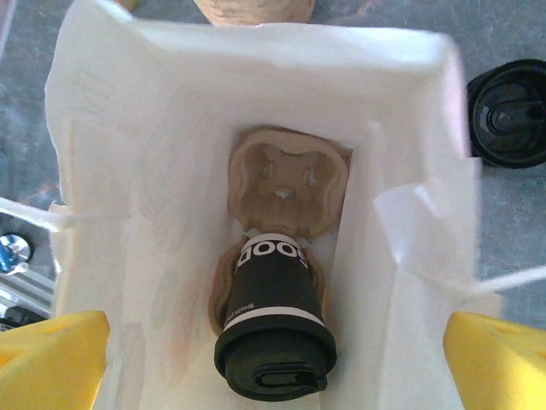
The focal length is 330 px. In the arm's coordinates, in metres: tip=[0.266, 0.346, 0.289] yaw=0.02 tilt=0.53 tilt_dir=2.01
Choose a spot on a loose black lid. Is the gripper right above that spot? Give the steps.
Loose black lid: pixel (509, 124)
Where the gripper would land: (336, 242)
Offset right in the image ~ 0.154 m
Offset up in the image ~ 0.111 m
Image right, in the arm's axes = (cos(yaw), sin(yaw)) = (cos(0.02), sin(0.02)) = (1.000, 0.020)
Image up, in the arm's axes = (-sin(yaw), cos(yaw)) = (-0.020, 1.000)
Move = offset right * image right + offset up * image up = 0.154 * (1.000, 0.020) + 0.111 * (-0.020, 1.000) = (0.152, 0.114) m
Target = tip + move = (0.266, 0.346) + (0.152, 0.114) = (0.418, 0.460) m
Distance to move = sqrt(0.152**2 + 0.114**2) = 0.190 m
Lined up (within 0.02 m)? 0.190 >= 0.02, so no
